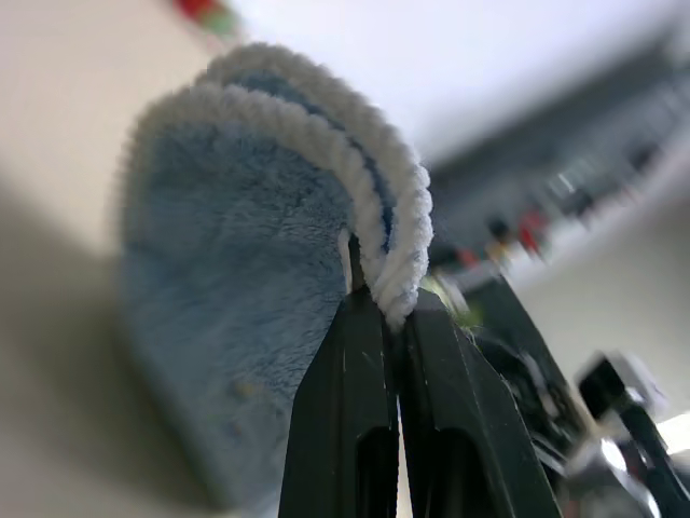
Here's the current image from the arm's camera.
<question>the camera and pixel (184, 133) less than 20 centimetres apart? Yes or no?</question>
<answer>yes</answer>
